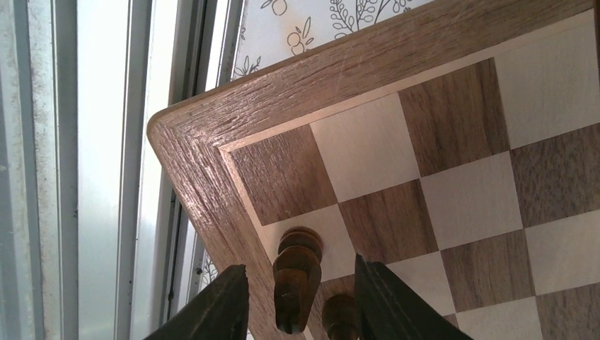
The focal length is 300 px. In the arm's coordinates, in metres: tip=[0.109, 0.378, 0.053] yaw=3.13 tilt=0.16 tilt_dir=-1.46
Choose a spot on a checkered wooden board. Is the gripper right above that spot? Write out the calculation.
Checkered wooden board: pixel (440, 180)
Going straight down, the gripper lands at: (307, 280)
Offset right in the picture ≈ 0.046 m
Offset up in the picture ≈ 0.027 m
Picture right, in the arm's axes = (cos(yaw), sin(yaw)) = (cos(3.13), sin(3.13)) = (-1.000, 0.012)
Picture up, in the arm's axes = (-sin(yaw), cos(yaw)) = (-0.012, -1.000)
Move = offset right · picture right + offset up · picture up = 0.046 · (-1.000, 0.012) + 0.027 · (-0.012, -1.000) = (-0.046, -0.026) m
Target = tip + move = (0.109, 0.378) + (-0.046, -0.026) = (0.063, 0.352) m
Distance to move = √((-0.046)² + (-0.026)²) = 0.053 m
Lined up (within 0.02 m)? 0.053 ≥ 0.02, so no
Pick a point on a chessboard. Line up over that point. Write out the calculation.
Chessboard: pixel (407, 142)
Going straight down, the gripper lands at: (307, 280)
Offset right in the picture ≈ 0.033 m
Offset up in the picture ≈ 0.039 m
Picture right, in the arm's axes = (cos(yaw), sin(yaw)) = (cos(3.13), sin(3.13)) = (-1.000, 0.012)
Picture up, in the arm's axes = (-sin(yaw), cos(yaw)) = (-0.012, -1.000)
Move = offset right · picture right + offset up · picture up = 0.033 · (-1.000, 0.012) + 0.039 · (-0.012, -1.000) = (-0.033, -0.039) m
Target = tip + move = (0.109, 0.378) + (-0.033, -0.039) = (0.076, 0.339) m
Distance to move = √((-0.033)² + (-0.039)²) = 0.051 m
Lined up to begin with (within 0.02 m)? 0.051 ≥ 0.02, so no
